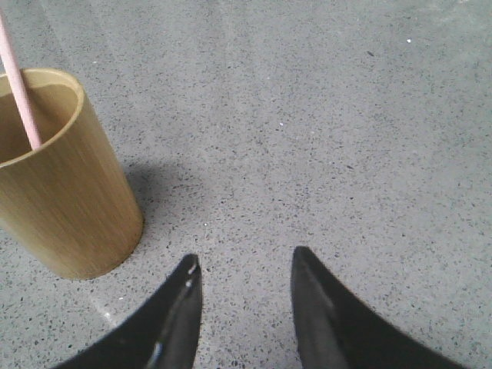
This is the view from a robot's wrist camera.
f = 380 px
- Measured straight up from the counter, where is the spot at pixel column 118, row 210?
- It's 2.0 in up.
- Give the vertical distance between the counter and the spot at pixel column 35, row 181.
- Its height is 4.4 in.
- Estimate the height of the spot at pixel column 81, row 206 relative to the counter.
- It's 3.1 in up.
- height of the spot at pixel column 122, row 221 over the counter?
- Its height is 1.5 in.
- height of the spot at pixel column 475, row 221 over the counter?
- Its height is 0.0 in.
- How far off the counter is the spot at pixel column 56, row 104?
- It's 4.1 in up.
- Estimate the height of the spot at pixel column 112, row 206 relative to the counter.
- Its height is 2.3 in.
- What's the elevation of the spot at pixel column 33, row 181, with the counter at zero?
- Its height is 4.4 in.
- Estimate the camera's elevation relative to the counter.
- It's 10.3 in up.
